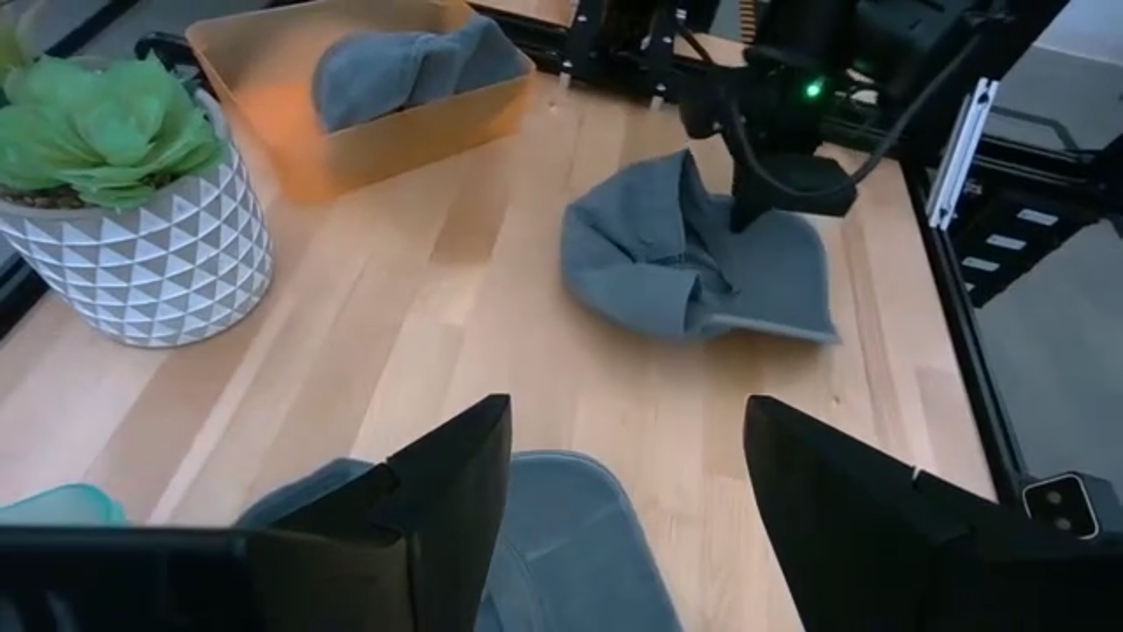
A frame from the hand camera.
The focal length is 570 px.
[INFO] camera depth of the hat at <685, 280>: 41cm
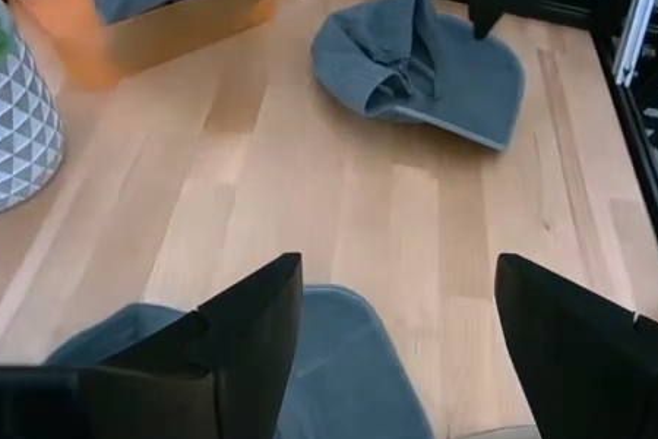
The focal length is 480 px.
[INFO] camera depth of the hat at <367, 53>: 53cm
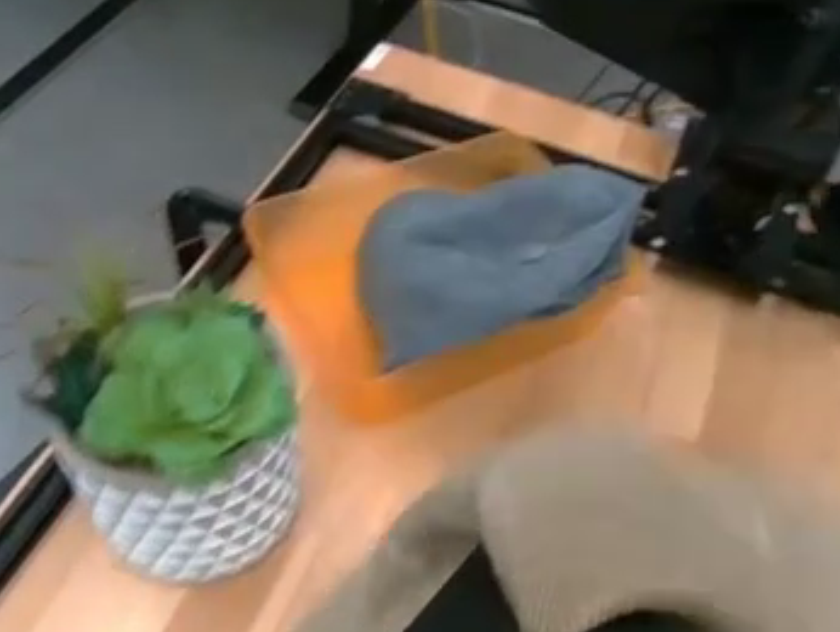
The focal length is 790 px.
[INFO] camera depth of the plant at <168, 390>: 38cm
